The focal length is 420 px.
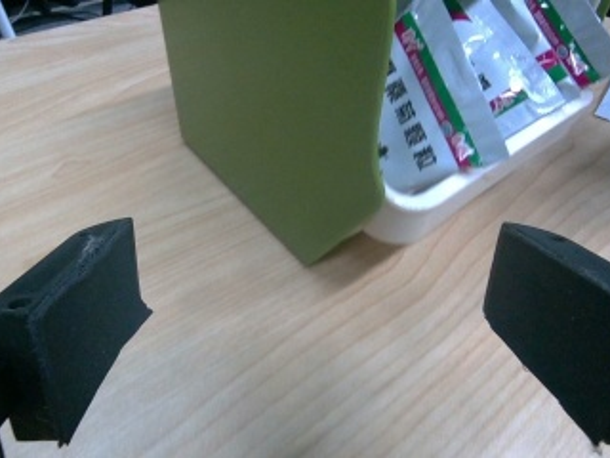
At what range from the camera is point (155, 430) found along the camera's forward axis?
5.55 inches

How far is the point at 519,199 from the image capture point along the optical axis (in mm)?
234

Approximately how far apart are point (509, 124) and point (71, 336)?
0.551 ft

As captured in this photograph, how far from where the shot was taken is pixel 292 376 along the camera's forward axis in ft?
0.519

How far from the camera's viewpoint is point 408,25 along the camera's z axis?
0.484 feet

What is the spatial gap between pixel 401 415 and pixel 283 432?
0.143 ft

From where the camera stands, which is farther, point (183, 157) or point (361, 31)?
point (183, 157)

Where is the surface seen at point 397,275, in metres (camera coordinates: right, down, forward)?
(0.042, 0.022, 0.194)

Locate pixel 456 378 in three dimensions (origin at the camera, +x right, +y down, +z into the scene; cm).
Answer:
(5.8, 5.8, 16.3)

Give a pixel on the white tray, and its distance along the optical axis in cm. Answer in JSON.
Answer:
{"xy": [460, 180], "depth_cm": 14.6}

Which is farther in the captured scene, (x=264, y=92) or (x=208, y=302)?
(x=208, y=302)

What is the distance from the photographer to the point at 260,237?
202 mm

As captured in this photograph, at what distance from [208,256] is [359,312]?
7.3 centimetres

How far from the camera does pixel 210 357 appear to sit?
0.526 feet

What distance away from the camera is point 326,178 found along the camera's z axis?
0.145 m

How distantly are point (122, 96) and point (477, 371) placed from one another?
0.870ft

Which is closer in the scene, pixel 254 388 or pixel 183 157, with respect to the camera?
pixel 254 388

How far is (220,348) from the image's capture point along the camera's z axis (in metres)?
0.163

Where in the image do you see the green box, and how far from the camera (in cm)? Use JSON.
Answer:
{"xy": [281, 115], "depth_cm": 15.0}
